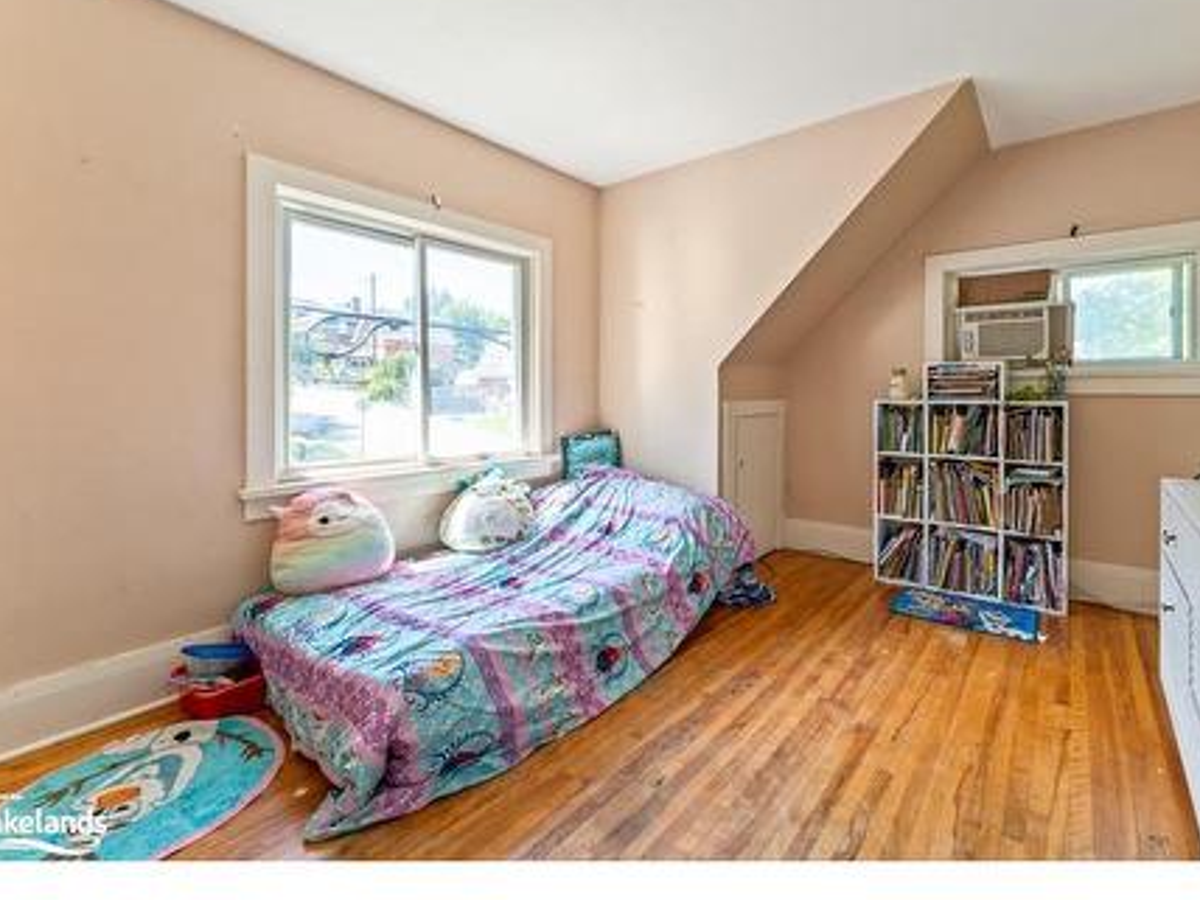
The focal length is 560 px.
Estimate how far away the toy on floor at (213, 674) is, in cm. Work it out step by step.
Edges: (172, 679), (264, 679)
True span ≈ 29.9 cm
Apparent span = 264 − 172 = 92 px
Depth = focal length × true span / apparent span = 560 × 29.9 / 92 = 182.0 cm
